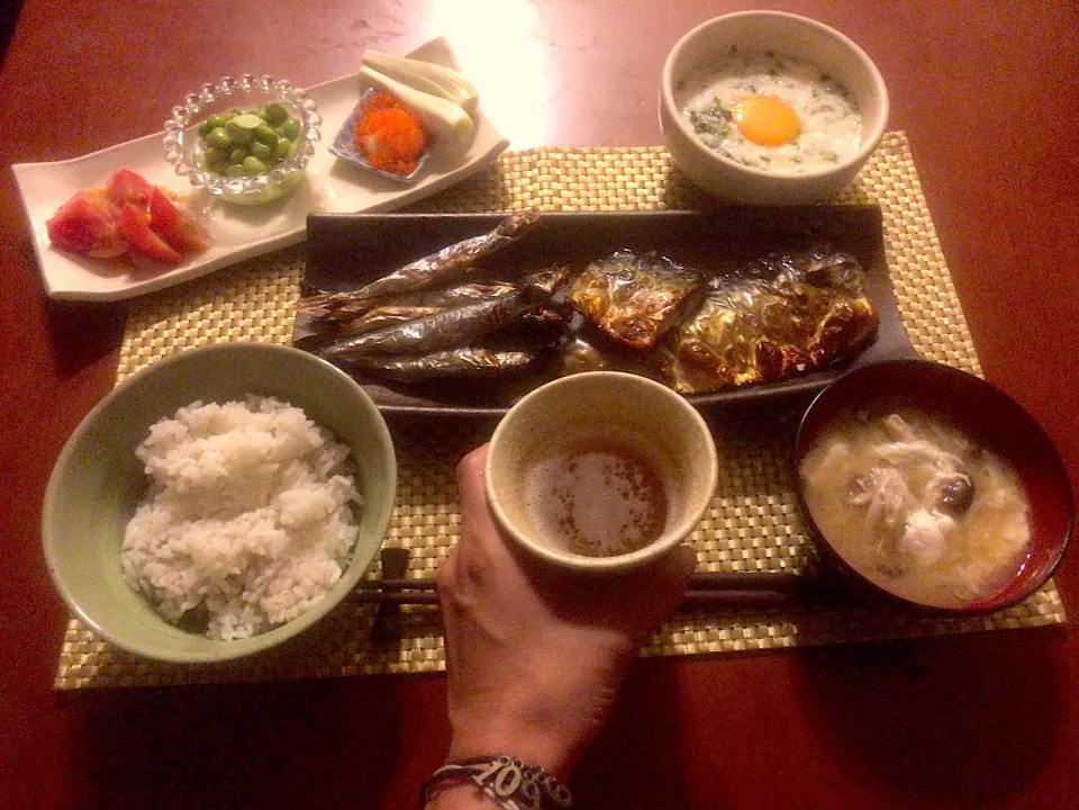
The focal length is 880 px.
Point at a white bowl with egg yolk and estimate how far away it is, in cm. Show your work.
Pixel: (781, 45)
Edge pixels: (660, 108), (887, 101)
Apparent size = √((887 − 660)² + (108 − 101)²) = 227 px
True size ≈ 12.2 cm
Depth = focal length × true size / apparent size = 880 × 12.2 / 227 = 47.3 cm
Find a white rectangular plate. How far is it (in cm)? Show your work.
Pixel: (224, 216)
Edge pixels: (35, 243), (500, 135)
Apparent size = √((500 − 35)² + (243 − 135)²) = 477 px
True size ≈ 26.8 cm
Depth = focal length × true size / apparent size = 880 × 26.8 / 477 = 49.4 cm
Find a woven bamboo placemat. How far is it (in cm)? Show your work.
Pixel: (433, 450)
Edge pixels: (69, 626), (979, 369)
Apparent size = √((979 − 69)² + (626 − 369)²) = 946 px
True size ≈ 45.5 cm
Depth = focal length × true size / apparent size = 880 × 45.5 / 946 = 42.3 cm
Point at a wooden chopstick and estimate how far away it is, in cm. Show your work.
Pixel: (696, 592)
Edge pixels: (355, 592), (800, 585)
Apparent size = √((800 − 355)² + (592 − 585)²) = 445 px
True size ≈ 19.0 cm
Depth = focal length × true size / apparent size = 880 × 19.0 / 445 = 37.6 cm
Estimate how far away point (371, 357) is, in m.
0.435
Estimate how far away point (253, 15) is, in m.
0.574
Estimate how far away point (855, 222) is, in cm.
46.6
